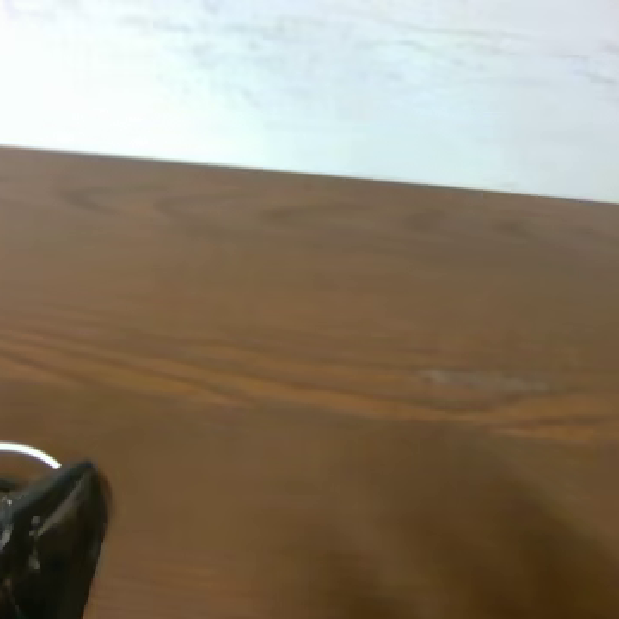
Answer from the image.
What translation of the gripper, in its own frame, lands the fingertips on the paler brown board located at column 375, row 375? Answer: right by 3mm; down by 118mm; forward by 237mm
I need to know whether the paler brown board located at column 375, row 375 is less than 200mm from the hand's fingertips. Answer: no
